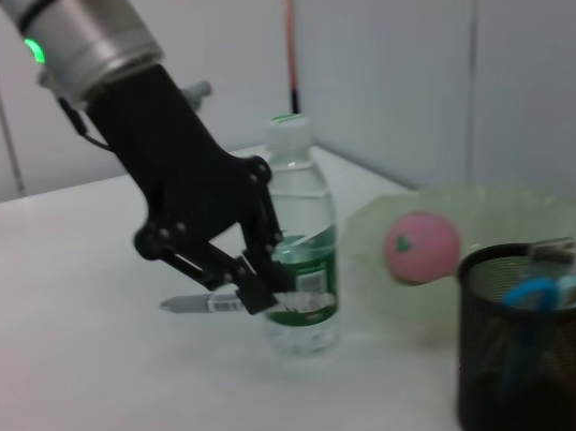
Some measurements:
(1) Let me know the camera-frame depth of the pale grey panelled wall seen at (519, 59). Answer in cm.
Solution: About 59.1 centimeters.
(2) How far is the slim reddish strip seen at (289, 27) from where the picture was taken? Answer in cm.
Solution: About 97.9 centimeters.
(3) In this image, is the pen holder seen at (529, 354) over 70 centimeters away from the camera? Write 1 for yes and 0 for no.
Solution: 0
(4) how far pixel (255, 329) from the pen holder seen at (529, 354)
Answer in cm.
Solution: About 24.5 centimeters.
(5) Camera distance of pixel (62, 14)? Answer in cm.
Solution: About 33.7 centimeters.
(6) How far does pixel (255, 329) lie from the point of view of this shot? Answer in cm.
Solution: About 53.8 centimeters.
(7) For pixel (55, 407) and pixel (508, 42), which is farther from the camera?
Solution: Pixel (508, 42).
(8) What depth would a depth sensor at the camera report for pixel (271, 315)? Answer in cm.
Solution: About 48.4 centimeters.
